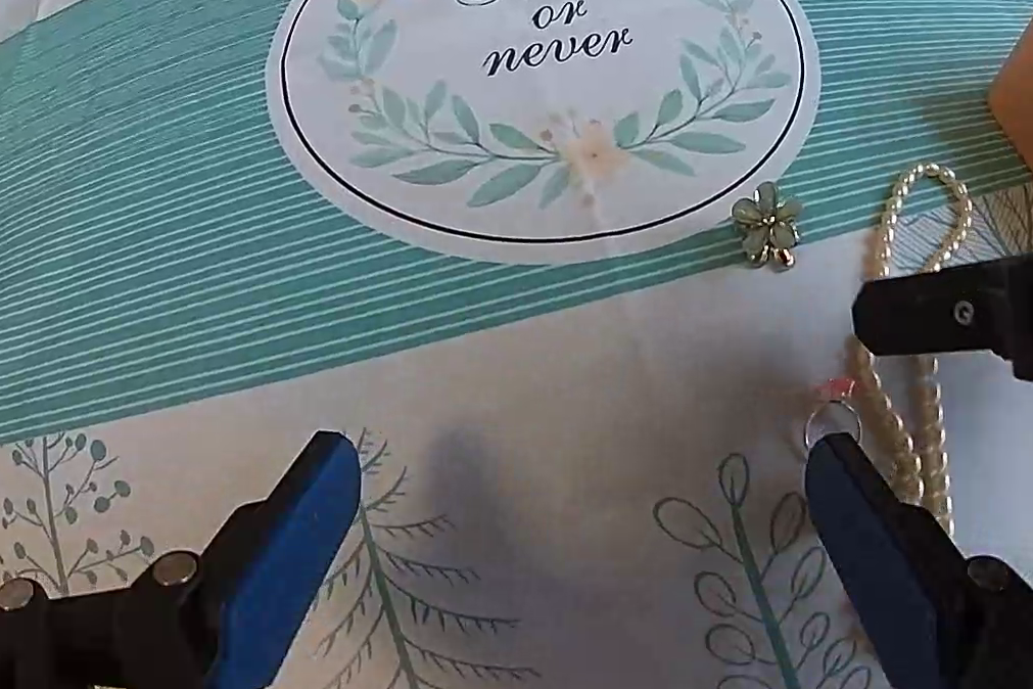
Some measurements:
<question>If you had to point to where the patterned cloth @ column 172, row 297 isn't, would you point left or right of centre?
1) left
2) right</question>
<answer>2) right</answer>
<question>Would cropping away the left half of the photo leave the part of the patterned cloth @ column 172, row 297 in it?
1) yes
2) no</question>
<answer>2) no</answer>
